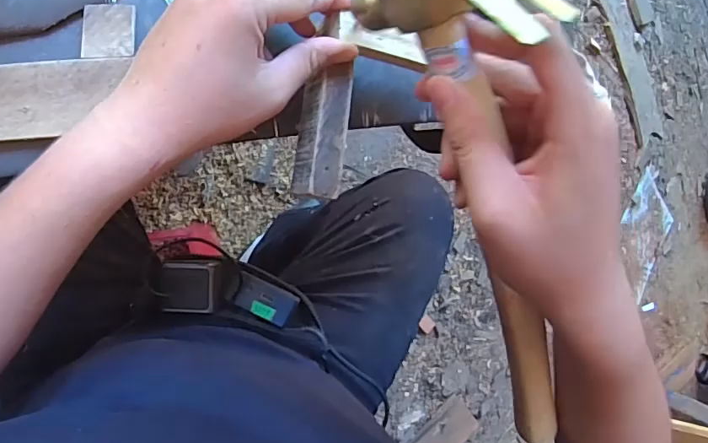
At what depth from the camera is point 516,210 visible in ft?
0.693

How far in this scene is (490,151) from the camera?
0.718 feet

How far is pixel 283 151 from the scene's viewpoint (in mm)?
1072

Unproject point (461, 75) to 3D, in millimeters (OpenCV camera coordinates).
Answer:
(51, -63, 223)

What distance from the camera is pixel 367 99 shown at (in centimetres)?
35.1

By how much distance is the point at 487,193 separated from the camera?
0.702 feet

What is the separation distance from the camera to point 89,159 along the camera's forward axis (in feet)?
0.746

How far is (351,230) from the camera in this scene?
65.9cm

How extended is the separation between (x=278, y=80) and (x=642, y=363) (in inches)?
10.01

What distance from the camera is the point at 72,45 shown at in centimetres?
26.5

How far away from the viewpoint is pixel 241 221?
3.498 feet

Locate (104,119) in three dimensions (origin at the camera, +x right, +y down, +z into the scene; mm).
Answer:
(-122, -52, 233)

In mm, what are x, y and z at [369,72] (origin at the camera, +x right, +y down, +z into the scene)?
(14, -101, 350)
